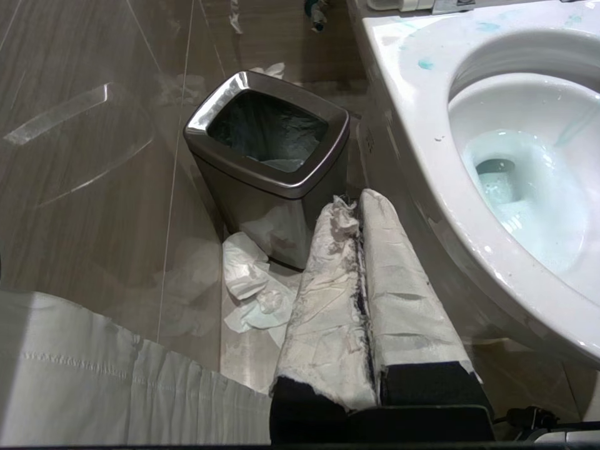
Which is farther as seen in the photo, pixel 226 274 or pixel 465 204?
pixel 226 274

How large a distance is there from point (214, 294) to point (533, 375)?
0.594 m

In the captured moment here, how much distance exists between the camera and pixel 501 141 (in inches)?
25.45

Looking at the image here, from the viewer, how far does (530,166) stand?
65.1 cm

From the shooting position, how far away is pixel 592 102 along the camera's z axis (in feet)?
1.907

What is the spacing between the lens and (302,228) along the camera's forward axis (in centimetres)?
70.5

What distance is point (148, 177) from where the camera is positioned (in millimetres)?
551

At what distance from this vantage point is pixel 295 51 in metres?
1.071

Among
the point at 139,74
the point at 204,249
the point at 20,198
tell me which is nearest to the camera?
the point at 20,198

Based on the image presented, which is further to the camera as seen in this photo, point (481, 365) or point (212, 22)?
point (212, 22)

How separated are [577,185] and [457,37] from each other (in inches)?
11.49

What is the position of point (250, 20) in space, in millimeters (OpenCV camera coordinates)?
(-120, -509, 1026)

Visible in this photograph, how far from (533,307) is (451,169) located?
0.166 m

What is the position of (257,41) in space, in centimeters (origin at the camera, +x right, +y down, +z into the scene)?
(-10.9, -47.8, 107.2)

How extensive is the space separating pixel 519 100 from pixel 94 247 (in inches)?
23.96

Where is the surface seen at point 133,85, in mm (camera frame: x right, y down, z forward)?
(-213, -180, 534)

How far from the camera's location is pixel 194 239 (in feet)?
2.379

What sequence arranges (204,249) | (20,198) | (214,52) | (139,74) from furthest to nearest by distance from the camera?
1. (214,52)
2. (204,249)
3. (139,74)
4. (20,198)

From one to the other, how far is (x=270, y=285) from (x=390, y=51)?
50.3cm

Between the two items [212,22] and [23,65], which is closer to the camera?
[23,65]

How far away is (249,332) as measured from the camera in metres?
0.823

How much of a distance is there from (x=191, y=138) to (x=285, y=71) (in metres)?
0.562

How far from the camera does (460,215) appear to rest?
407 mm
